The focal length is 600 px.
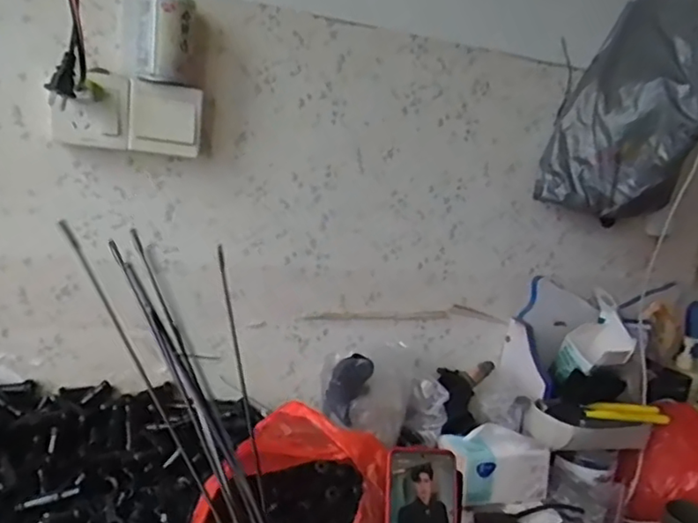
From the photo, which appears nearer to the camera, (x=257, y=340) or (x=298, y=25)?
(x=298, y=25)

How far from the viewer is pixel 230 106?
83.8 centimetres

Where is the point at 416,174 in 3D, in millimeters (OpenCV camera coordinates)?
(105, -134, 946)

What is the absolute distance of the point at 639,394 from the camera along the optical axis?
1.028 m

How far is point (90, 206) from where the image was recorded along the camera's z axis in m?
0.809

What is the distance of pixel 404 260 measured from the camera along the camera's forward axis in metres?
0.971

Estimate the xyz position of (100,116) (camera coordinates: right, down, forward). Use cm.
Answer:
(-30.0, -17.4, 75.2)

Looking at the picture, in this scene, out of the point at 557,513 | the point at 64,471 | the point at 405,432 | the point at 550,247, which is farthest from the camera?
the point at 550,247

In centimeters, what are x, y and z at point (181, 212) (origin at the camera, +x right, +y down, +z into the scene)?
(-23.3, -6.7, 85.2)

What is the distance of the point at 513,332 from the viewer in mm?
1055

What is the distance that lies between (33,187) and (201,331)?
0.289 m

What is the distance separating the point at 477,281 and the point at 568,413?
0.261m

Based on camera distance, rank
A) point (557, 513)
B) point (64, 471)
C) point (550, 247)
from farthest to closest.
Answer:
point (550, 247) > point (557, 513) > point (64, 471)

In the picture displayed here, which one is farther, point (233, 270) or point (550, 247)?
point (550, 247)

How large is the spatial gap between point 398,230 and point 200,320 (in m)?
0.336

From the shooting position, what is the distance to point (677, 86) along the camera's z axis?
32.79 inches

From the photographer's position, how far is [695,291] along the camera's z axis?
1235 mm

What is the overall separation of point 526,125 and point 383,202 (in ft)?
0.899

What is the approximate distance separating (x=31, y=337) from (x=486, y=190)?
2.318 feet

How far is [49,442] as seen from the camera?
76.1 cm

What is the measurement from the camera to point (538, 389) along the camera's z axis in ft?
3.410

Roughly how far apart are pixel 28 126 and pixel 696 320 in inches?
48.70

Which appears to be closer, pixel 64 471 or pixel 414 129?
pixel 64 471
